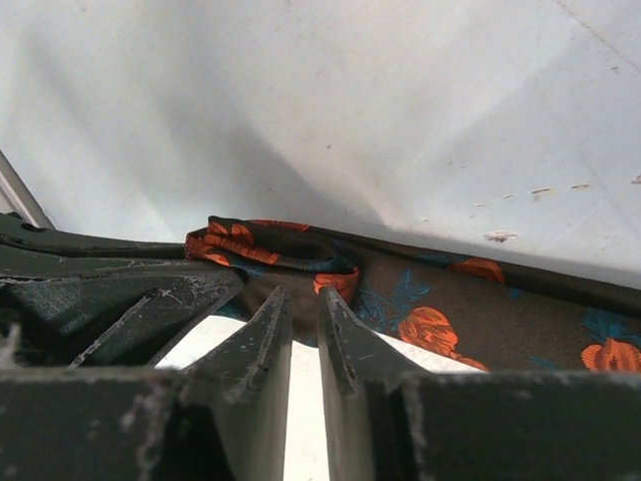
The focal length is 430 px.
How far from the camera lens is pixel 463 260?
164mm

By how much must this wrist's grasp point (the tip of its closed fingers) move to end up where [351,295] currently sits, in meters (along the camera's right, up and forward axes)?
(0.018, -0.004, 0.028)

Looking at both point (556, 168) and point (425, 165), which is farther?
point (425, 165)

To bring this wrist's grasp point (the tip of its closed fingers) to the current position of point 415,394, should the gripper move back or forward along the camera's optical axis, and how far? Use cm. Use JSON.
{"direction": "back", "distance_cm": 11.0}

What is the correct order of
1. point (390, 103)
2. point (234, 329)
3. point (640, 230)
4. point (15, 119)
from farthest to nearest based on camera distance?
point (15, 119), point (390, 103), point (640, 230), point (234, 329)

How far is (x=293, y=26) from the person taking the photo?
16.9 cm

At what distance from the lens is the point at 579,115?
13.4cm

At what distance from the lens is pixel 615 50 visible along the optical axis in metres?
0.124

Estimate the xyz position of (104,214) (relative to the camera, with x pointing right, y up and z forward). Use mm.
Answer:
(-140, 17, 274)

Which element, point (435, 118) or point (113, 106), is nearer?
point (435, 118)

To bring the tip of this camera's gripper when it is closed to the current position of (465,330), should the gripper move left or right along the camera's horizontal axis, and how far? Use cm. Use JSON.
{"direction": "right", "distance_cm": 5.9}

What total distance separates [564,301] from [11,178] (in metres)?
0.373

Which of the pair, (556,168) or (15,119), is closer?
(556,168)

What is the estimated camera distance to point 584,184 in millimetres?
139

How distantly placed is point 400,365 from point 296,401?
0.569ft

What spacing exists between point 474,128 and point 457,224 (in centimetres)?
3.5

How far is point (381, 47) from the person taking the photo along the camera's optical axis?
156mm

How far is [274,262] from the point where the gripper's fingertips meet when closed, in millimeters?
22

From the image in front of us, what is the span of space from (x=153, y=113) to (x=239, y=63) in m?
0.064

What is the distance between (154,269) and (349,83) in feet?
0.340

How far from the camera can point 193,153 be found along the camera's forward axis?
0.713ft

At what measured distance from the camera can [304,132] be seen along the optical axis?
0.182m

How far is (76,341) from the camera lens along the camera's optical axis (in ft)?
0.510

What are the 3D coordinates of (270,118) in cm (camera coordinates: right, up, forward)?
(-2.2, 5.3, 18.8)

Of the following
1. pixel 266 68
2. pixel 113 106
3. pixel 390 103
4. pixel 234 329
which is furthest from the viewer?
pixel 113 106

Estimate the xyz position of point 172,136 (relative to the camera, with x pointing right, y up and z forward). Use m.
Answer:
(-0.077, 0.054, 0.220)
